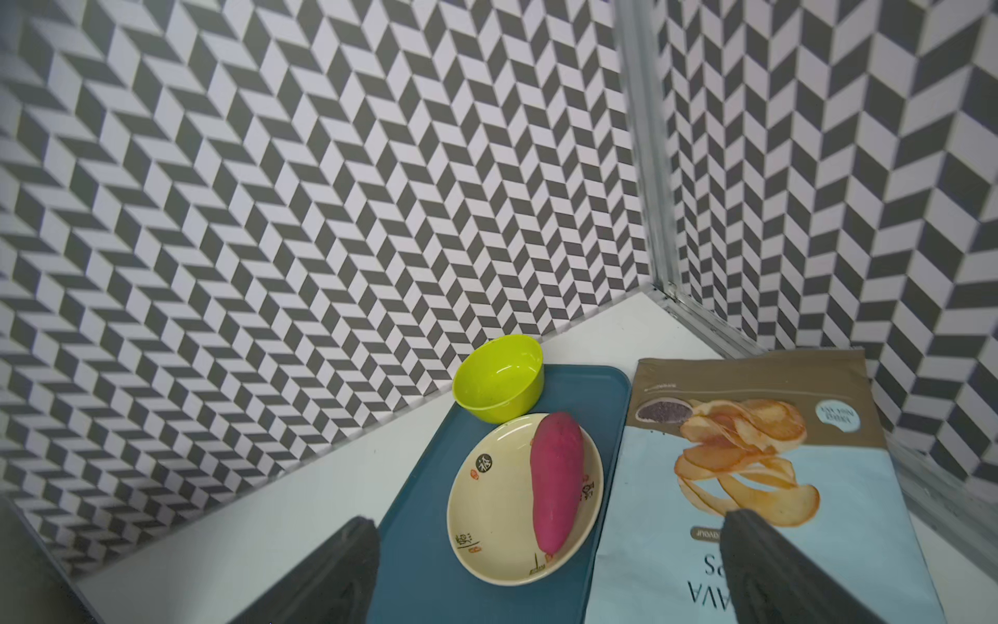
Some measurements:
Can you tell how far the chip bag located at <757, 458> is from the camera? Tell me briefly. About 263 millimetres from the camera.
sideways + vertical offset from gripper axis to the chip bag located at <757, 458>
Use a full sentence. It's 183 millimetres right and 116 millimetres down in the gripper's frame.
